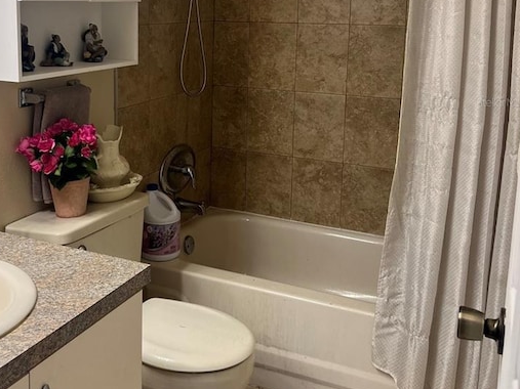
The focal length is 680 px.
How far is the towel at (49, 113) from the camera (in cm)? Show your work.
Opposite edges: (51, 85), (49, 208)
Physical span ≈ 38.8 cm
Span in pixels = √((51 - 49)² + (208 - 85)²) = 123 px
Depth = focal length × physical span / span in pixels = 680 × 38.8 / 123 = 214.5 cm
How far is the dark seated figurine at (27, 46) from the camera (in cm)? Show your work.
Opposite edges: (26, 25), (27, 73)
Physical span ≈ 14.3 cm
Span in pixels = √((27 - 26)² + (73 - 25)²) = 48 px
Depth = focal length × physical span / span in pixels = 680 × 14.3 / 48 = 202.6 cm
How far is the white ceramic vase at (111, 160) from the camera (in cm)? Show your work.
Opposite edges: (117, 125), (108, 188)
Physical span ≈ 20.9 cm
Span in pixels = √((117 - 108)² + (188 - 125)²) = 64 px
Depth = focal length × physical span / span in pixels = 680 × 20.9 / 64 = 222.1 cm
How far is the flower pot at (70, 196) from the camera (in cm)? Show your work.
Opposite edges: (70, 181), (70, 218)
Physical span ≈ 11.5 cm
Span in pixels = 218 - 181 = 37 px
Depth = focal length × physical span / span in pixels = 680 × 11.5 / 37 = 211.4 cm
